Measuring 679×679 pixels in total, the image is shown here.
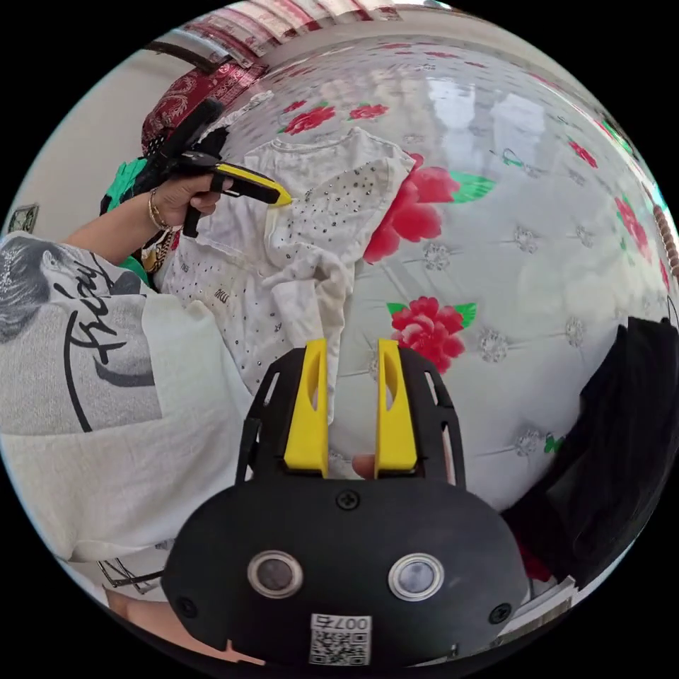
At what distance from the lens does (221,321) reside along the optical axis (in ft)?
1.172

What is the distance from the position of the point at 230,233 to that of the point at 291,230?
193 mm

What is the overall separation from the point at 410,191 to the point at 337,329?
23.2 cm

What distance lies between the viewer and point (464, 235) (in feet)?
0.657

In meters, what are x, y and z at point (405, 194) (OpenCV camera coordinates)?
(0.095, -0.222, 0.230)

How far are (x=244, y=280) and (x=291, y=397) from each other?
1.099 feet

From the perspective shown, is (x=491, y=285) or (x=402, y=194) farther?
(x=402, y=194)

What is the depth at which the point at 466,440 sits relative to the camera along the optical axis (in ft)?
0.636

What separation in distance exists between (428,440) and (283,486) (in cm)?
5.1

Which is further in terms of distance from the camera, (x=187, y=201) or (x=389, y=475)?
(x=187, y=201)

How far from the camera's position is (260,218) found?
1.088 ft

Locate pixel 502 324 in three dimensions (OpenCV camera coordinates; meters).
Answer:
(0.188, -0.026, 0.184)

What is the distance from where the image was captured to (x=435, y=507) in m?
0.040

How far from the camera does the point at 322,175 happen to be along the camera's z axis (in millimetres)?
282

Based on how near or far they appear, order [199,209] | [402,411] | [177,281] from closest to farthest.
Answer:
[402,411] < [199,209] < [177,281]

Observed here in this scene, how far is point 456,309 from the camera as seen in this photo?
0.678 feet

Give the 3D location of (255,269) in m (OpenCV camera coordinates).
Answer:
(-0.153, -0.141, 0.325)

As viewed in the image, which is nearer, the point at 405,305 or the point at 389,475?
the point at 389,475

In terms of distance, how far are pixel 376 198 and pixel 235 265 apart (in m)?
0.297

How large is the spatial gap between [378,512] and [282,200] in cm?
39.3

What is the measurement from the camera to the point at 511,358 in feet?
0.586

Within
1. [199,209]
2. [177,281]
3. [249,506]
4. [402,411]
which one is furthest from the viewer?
[177,281]

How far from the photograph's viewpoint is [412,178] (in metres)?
0.225
